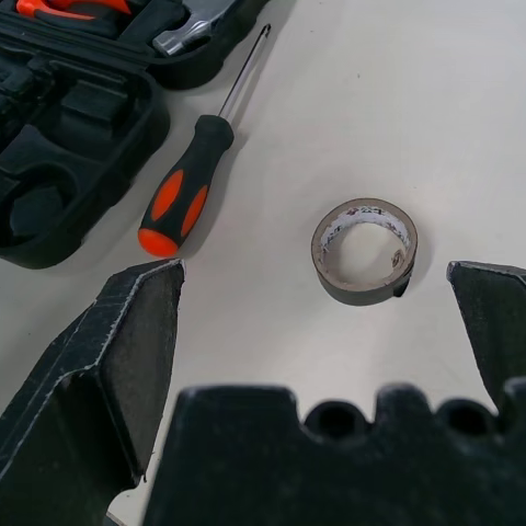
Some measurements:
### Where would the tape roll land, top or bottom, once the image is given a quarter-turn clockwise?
bottom

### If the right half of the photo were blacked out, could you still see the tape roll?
no

